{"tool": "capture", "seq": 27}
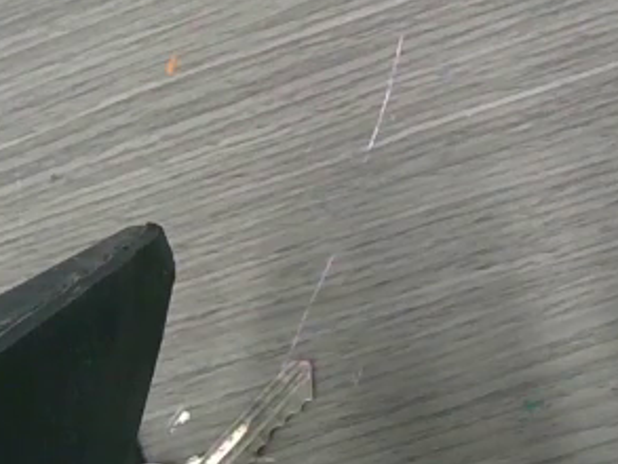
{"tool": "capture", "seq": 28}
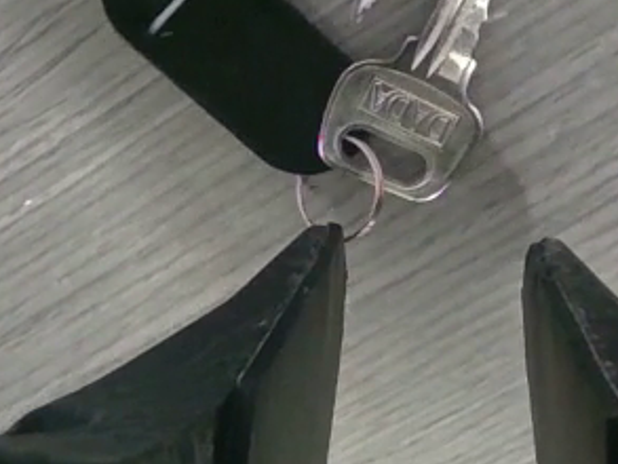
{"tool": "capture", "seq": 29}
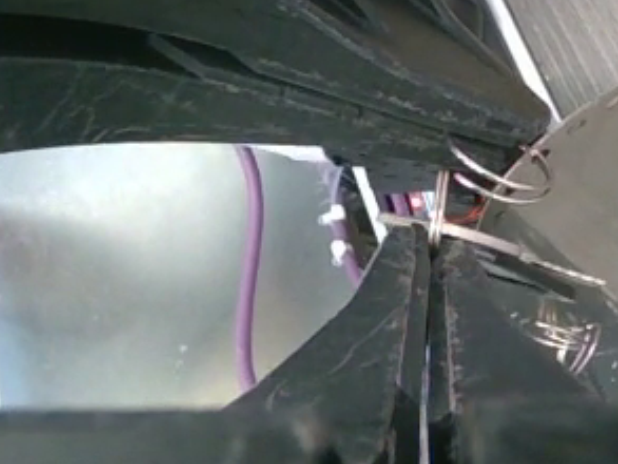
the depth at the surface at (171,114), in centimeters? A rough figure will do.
about 15 cm
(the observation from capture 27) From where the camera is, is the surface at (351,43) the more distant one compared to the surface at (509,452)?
yes
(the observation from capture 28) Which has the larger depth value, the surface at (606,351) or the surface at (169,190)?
the surface at (169,190)
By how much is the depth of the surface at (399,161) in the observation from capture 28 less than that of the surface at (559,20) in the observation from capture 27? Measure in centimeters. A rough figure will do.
4 cm
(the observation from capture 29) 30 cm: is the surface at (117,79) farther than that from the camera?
no
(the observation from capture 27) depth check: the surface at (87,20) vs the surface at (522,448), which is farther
the surface at (87,20)
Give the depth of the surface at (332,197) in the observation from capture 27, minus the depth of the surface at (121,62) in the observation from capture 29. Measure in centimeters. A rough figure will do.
6 cm
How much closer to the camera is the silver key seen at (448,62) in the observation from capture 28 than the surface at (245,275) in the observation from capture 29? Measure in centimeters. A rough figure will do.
44 cm
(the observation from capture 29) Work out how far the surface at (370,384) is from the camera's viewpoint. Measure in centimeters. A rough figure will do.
about 9 cm
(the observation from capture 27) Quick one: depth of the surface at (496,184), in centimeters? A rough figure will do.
about 19 cm
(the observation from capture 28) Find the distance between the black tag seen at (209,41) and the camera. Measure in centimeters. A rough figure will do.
about 15 cm
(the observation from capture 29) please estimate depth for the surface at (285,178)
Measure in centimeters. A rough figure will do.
about 58 cm
